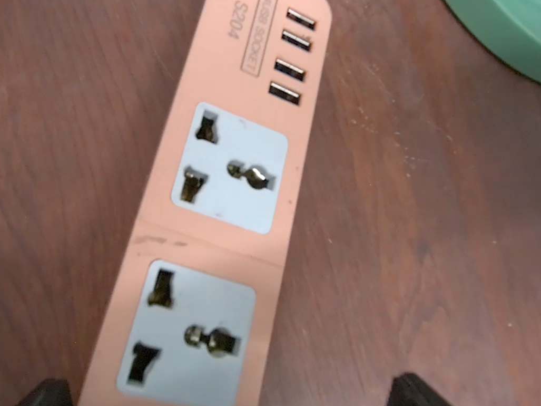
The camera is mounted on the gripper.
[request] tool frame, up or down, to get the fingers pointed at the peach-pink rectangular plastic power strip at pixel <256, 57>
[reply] up
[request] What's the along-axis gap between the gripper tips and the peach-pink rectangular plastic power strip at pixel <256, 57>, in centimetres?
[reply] 6.5
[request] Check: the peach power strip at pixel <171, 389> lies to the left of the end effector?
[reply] yes
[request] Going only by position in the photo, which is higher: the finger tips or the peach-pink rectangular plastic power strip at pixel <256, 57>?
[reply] the peach-pink rectangular plastic power strip at pixel <256, 57>
